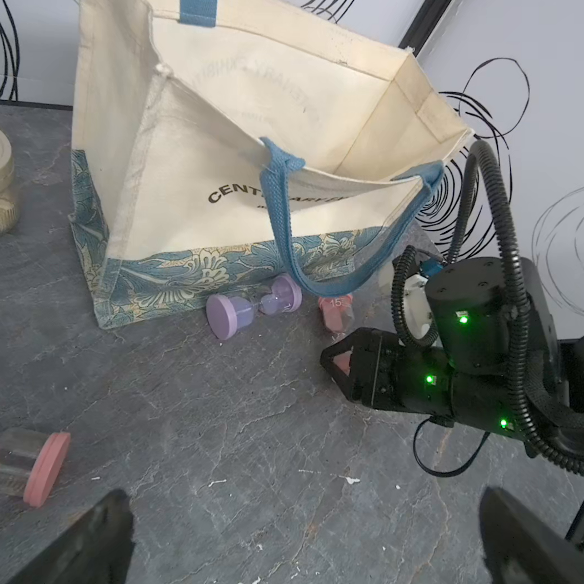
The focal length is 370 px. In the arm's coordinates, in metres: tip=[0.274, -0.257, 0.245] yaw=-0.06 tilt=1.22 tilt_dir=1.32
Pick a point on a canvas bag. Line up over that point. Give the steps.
Canvas bag: pixel (313, 131)
Going straight down, the gripper lands at: (146, 579)
Offset right in the picture ≈ 0.064 m
Offset up in the picture ≈ 0.400 m
Picture right, in the arm's axes = (cos(yaw), sin(yaw)) = (cos(-0.06), sin(-0.06)) = (0.998, -0.060)
Picture up, in the arm's axes = (-sin(yaw), cos(yaw)) = (0.060, 0.998)
Move = offset right · picture right + offset up · picture up = 0.064 · (0.998, -0.060) + 0.400 · (0.060, 0.998) = (0.088, 0.395) m
Goal = tip + move = (0.274, -0.257) + (0.088, 0.395) = (0.362, 0.138) m
Distance to move = √(0.088² + 0.395²) = 0.405 m
Already lined up (within 0.02 m)? 0.405 ≥ 0.02, so no
